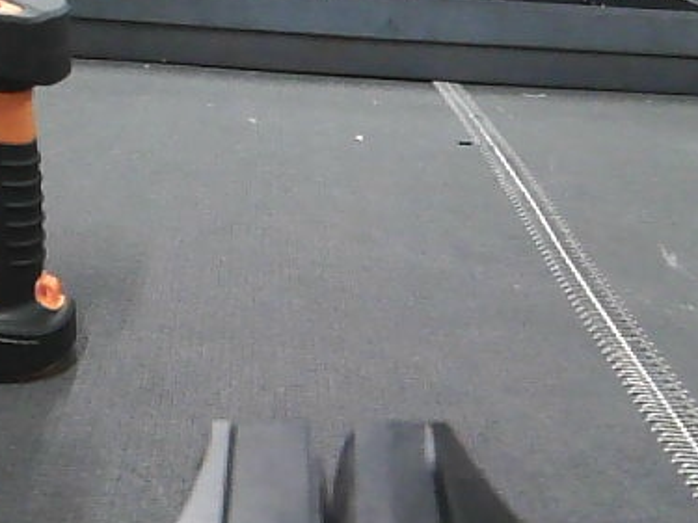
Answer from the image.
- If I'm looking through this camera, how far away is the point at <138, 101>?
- That's 79.6 centimetres.
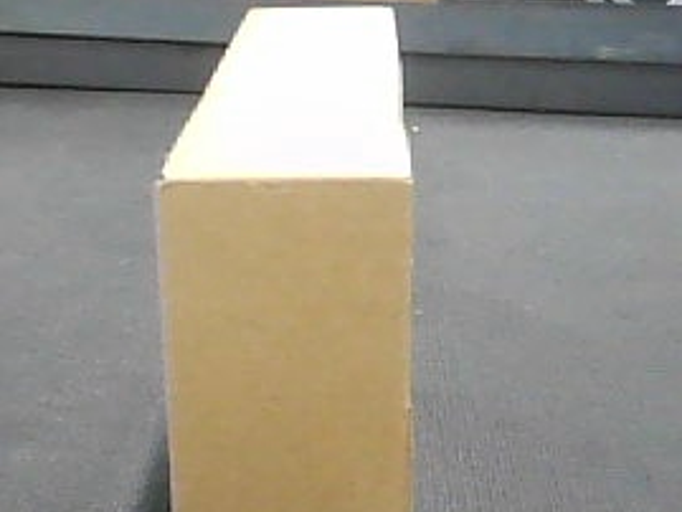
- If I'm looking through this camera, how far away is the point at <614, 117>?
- That's 95.7 centimetres.
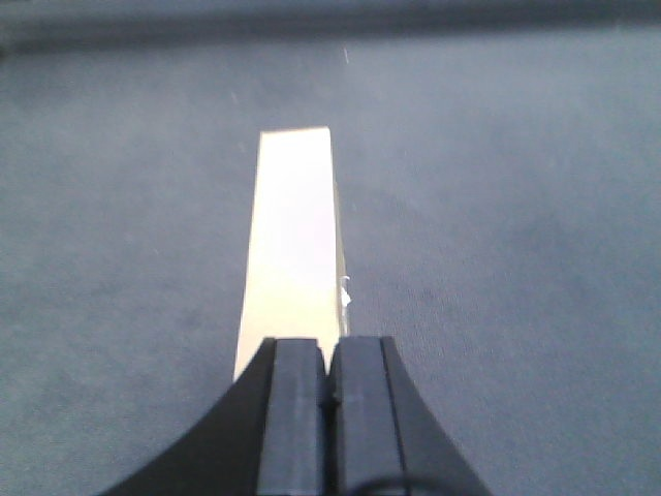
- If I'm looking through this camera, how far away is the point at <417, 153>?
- That's 62.6 centimetres.
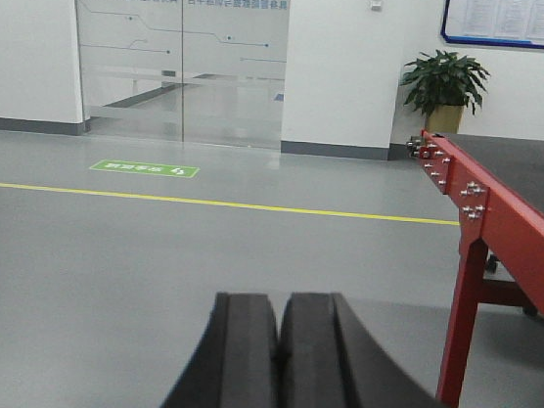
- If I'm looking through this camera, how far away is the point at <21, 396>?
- That's 136.0 centimetres.
